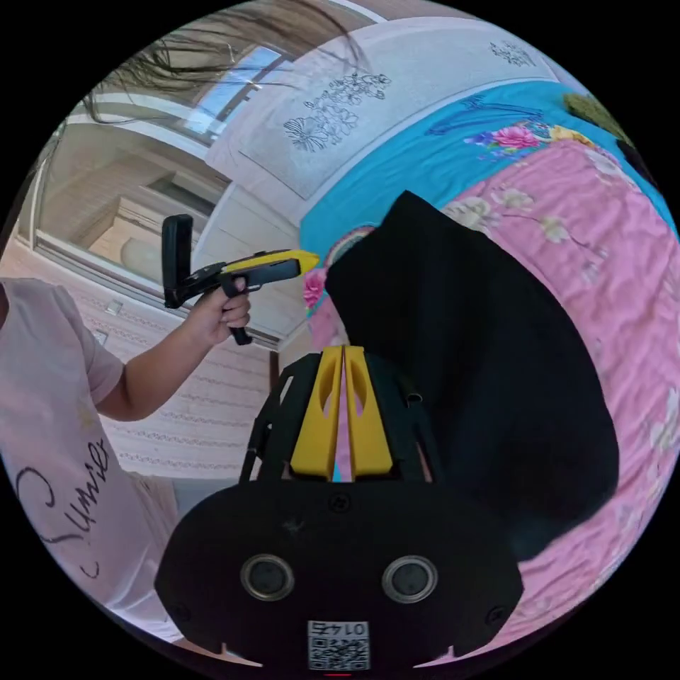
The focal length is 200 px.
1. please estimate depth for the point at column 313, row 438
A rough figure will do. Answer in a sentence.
The depth is 7 centimeters.
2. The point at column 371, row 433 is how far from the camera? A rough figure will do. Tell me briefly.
Depth: 7 centimeters.
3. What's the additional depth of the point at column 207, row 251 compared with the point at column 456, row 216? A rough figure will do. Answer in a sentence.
The point at column 207, row 251 is 68 centimeters farther back.
